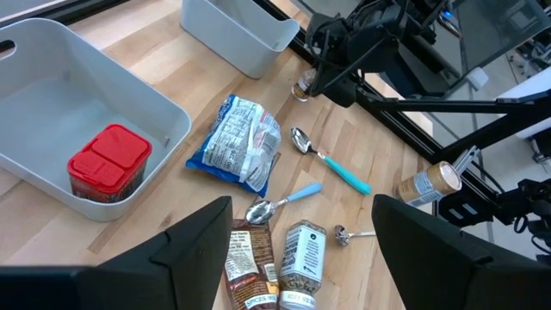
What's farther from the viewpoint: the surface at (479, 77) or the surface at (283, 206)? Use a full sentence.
Between the surface at (283, 206) and the surface at (479, 77), the one that lies farther from the camera is the surface at (479, 77).
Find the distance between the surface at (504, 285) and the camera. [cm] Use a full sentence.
The camera is separated from the surface at (504, 285) by 5.2 cm.
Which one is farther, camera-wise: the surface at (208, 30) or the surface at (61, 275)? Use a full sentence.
Of the surface at (208, 30) and the surface at (61, 275), the camera is farther from the surface at (208, 30).
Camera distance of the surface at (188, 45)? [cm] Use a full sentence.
The estimated depth of the surface at (188, 45) from the camera is 48.8 cm.
